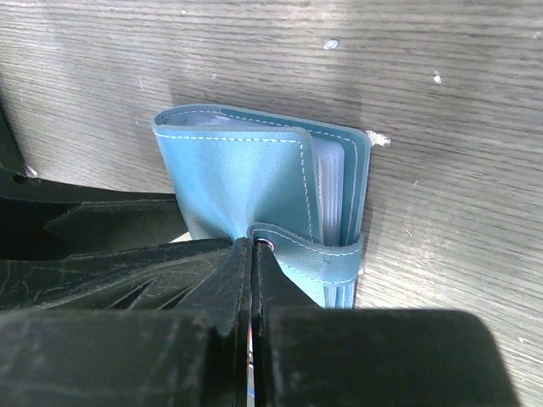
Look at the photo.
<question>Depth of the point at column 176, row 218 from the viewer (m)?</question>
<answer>0.176</answer>
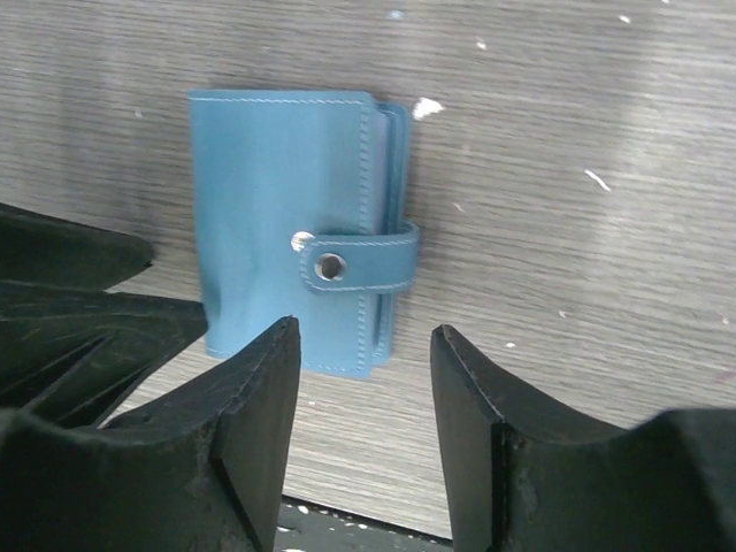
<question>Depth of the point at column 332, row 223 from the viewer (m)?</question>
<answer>0.175</answer>
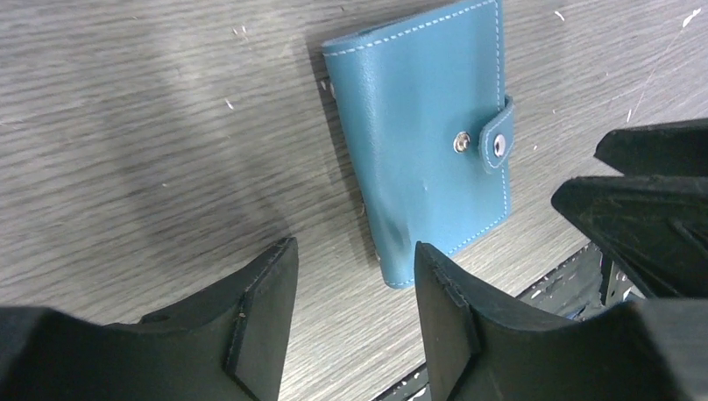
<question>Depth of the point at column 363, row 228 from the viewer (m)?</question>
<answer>0.170</answer>
